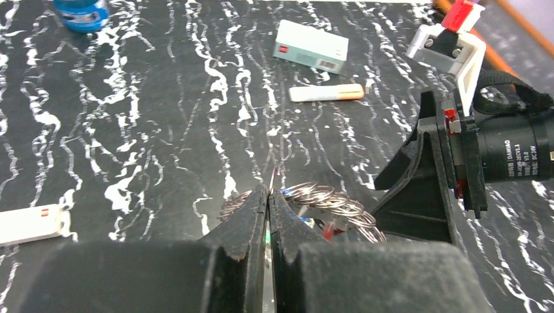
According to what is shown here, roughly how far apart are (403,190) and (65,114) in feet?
1.295

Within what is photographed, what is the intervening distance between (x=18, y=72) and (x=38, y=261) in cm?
25.5

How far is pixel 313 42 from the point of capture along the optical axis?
1.460ft

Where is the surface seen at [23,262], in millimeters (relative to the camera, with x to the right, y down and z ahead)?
(-243, 101, 273)

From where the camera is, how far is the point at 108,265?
31 millimetres

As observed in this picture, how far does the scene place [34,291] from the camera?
0.030 meters

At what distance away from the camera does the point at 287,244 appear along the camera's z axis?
0.073 meters

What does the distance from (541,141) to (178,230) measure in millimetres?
326

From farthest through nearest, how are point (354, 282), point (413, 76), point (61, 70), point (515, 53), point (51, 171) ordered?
point (515, 53), point (413, 76), point (61, 70), point (51, 171), point (354, 282)

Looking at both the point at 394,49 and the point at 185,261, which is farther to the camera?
the point at 394,49

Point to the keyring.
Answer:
(326, 201)

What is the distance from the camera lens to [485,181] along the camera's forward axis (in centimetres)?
21.9

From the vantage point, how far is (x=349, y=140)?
411 millimetres

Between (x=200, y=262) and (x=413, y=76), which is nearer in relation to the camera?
(x=200, y=262)

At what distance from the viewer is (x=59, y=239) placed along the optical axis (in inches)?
11.34

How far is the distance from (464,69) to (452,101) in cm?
2.4

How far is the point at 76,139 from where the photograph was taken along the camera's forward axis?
0.339 metres

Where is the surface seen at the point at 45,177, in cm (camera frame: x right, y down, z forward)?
(-25.4, 2.1, 31.2)
